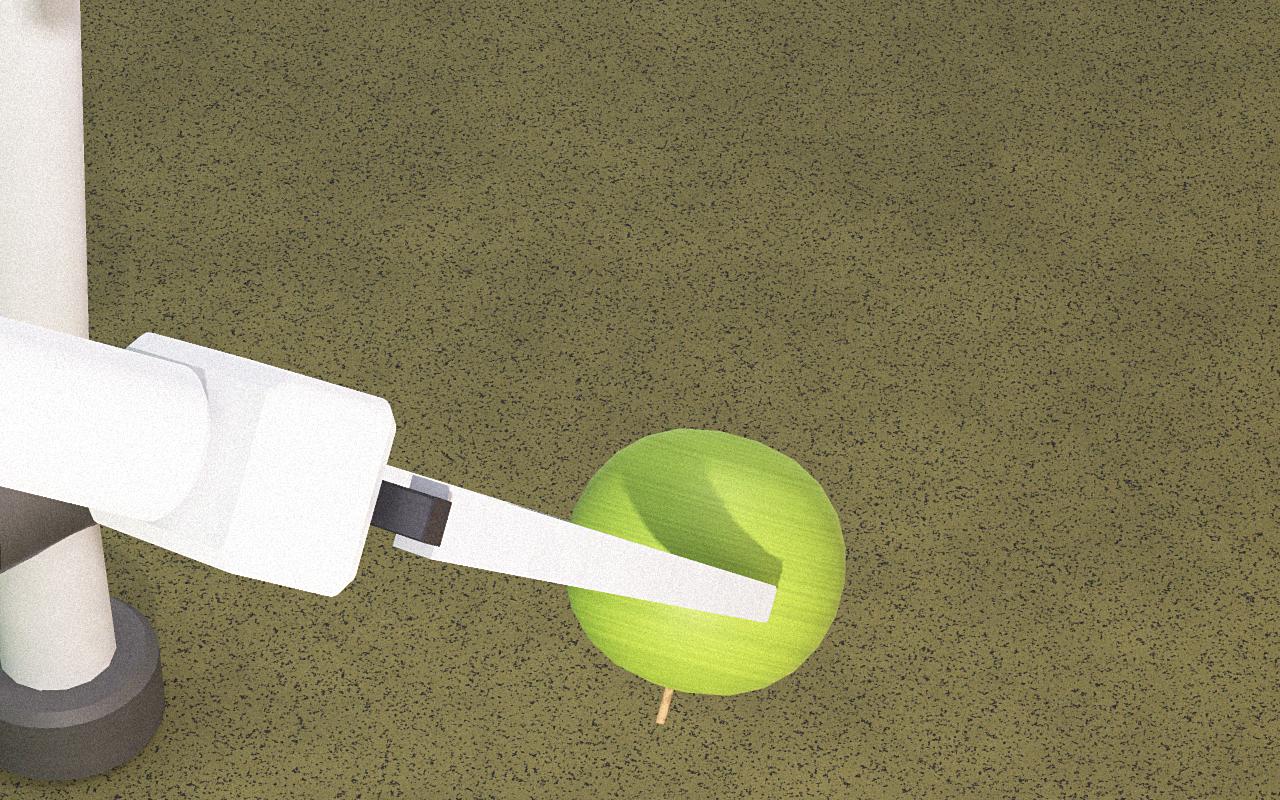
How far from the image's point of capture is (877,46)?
6.366 ft

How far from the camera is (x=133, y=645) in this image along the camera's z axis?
1.61m

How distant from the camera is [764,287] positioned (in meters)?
1.81

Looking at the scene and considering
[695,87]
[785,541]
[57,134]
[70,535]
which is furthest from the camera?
[695,87]

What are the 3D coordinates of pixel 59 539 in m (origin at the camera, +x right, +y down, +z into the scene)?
(-0.204, 0.049, 1.541)

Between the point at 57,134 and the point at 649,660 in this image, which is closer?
the point at 649,660

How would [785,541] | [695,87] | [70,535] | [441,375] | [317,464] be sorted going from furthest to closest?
[695,87] > [441,375] > [70,535] > [785,541] > [317,464]

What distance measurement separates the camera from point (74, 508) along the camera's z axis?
153.2 centimetres

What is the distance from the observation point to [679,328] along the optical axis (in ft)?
5.89

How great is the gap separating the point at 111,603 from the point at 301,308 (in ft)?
0.73

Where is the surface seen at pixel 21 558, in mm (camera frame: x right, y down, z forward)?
(-217, 56, 1532)

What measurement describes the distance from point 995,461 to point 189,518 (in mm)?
692

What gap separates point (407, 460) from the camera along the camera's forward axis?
1.74 m

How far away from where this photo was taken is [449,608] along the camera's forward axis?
5.480ft

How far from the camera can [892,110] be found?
1904 millimetres

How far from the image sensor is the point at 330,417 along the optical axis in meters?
1.07

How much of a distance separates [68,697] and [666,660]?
1.540 ft

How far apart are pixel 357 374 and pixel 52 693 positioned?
0.793ft

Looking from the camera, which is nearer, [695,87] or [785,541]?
[785,541]

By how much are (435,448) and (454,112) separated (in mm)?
222

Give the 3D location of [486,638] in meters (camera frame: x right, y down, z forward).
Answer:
(-0.058, 0.090, 1.657)

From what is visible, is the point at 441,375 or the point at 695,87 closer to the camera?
the point at 441,375

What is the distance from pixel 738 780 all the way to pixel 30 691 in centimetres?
26.0
